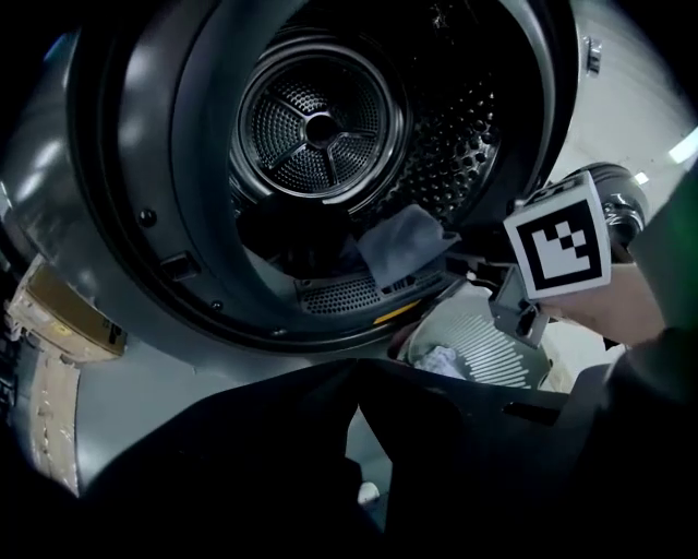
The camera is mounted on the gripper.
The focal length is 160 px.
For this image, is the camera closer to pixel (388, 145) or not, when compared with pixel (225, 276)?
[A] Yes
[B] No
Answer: [B] No
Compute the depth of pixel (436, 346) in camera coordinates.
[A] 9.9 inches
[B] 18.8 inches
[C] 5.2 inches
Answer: [B] 18.8 inches
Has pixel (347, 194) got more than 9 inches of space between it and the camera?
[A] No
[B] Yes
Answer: [B] Yes
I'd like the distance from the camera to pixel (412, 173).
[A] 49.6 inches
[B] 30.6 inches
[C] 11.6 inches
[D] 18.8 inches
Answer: [D] 18.8 inches
